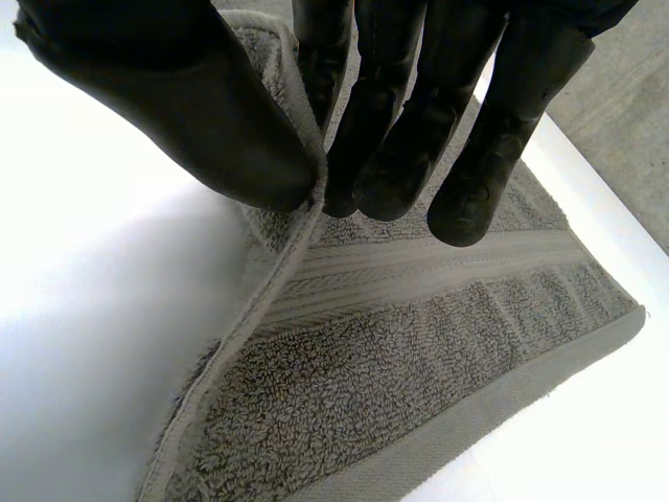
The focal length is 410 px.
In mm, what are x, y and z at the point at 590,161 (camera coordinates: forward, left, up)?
(608, -386, 128)

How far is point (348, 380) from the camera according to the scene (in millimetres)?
163

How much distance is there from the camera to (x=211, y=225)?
16.6 cm

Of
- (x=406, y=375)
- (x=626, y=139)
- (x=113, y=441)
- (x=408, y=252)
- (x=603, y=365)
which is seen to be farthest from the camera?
(x=626, y=139)

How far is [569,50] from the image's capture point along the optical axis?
3.73 inches

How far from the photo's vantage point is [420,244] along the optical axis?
237 millimetres

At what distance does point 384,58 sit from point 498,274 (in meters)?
0.177

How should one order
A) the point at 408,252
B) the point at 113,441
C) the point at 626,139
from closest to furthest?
the point at 113,441 → the point at 408,252 → the point at 626,139

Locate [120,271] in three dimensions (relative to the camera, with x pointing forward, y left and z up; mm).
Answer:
(140, 72, -8)

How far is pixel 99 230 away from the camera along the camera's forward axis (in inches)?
5.67

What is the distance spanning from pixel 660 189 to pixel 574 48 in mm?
599

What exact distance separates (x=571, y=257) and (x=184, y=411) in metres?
0.326

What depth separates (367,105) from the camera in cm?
13.5

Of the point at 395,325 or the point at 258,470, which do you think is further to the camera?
the point at 395,325

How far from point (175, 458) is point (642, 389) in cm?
31.3

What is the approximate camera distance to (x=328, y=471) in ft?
0.457

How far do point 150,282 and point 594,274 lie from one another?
34.6cm

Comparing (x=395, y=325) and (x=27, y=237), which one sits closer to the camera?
(x=27, y=237)

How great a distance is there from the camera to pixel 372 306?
0.628 feet

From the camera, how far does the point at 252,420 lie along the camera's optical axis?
0.444 feet

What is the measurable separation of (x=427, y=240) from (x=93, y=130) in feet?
0.578

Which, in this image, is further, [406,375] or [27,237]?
[406,375]

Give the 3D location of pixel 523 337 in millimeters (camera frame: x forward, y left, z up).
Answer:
(238, -112, -52)
